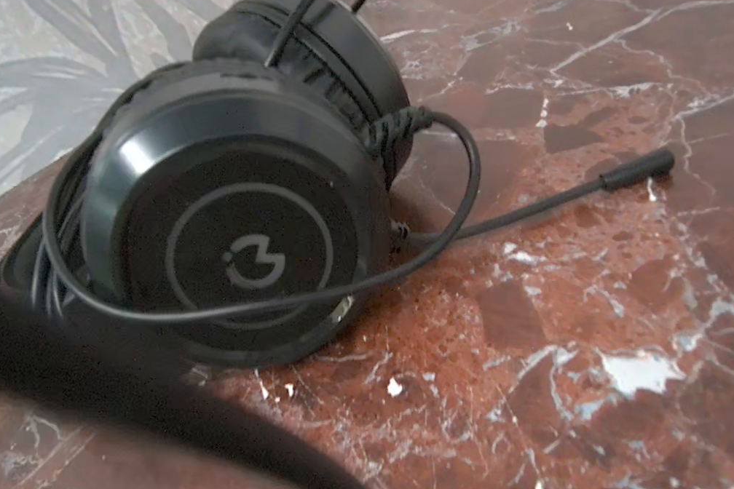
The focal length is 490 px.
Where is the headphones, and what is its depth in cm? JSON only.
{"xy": [210, 239], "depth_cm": 15.0}
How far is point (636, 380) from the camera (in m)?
0.148
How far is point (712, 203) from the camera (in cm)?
18.5
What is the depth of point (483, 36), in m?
0.360
